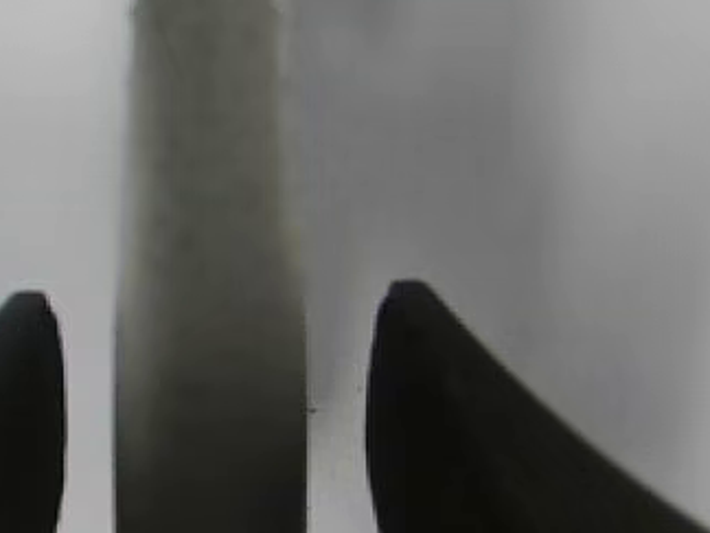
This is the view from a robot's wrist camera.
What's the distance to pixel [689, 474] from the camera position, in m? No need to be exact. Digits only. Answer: 0.27
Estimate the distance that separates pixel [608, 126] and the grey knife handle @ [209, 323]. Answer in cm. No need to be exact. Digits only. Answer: 15
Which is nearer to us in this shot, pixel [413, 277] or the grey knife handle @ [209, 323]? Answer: grey knife handle @ [209, 323]
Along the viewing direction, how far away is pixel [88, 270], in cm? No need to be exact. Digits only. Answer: 21
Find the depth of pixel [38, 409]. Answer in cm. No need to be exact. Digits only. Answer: 10
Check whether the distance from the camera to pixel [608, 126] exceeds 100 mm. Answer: Yes.
